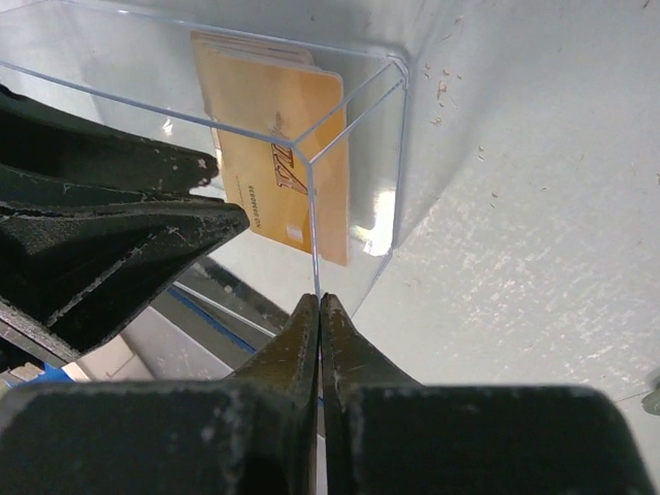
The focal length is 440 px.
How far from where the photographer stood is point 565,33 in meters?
0.116

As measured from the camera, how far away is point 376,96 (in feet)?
0.516

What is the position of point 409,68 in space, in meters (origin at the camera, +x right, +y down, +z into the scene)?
(0.026, -0.058, 0.145)

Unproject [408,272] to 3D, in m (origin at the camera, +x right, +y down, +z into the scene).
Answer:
(0.037, 0.012, 0.207)

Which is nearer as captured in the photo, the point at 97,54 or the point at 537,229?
the point at 537,229

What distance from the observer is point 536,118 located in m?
0.133

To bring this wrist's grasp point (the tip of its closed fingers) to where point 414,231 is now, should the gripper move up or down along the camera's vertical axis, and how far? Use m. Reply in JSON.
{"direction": "up", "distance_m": 0.025}

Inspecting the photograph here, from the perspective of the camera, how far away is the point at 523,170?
146 mm

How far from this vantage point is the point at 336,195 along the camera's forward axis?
180mm

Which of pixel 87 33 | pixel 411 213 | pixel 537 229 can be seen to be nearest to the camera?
pixel 537 229

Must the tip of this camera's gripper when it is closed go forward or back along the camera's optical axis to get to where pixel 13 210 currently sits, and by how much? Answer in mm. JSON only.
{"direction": "back", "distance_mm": 36}

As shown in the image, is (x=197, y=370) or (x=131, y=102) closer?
(x=131, y=102)

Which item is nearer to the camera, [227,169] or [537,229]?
[537,229]

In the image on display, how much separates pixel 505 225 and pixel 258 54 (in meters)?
0.112

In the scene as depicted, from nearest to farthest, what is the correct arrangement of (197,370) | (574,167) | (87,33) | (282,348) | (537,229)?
(282,348), (574,167), (537,229), (87,33), (197,370)

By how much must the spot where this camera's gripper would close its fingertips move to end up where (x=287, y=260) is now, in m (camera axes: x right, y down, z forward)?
(-0.021, -0.010, 0.105)

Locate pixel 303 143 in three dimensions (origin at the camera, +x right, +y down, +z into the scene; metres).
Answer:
(-0.010, -0.038, 0.161)

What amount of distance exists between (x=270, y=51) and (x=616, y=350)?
6.87 inches

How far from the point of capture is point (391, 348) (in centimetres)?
25.4

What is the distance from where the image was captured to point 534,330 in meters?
0.188

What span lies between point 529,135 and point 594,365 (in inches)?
4.12

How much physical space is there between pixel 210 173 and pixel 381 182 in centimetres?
7.8

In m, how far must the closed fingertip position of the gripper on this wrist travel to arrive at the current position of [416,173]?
0.062

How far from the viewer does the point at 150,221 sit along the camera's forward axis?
5.92 inches

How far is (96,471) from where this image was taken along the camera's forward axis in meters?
0.030

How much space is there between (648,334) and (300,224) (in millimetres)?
138

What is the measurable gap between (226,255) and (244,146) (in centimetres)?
11.9
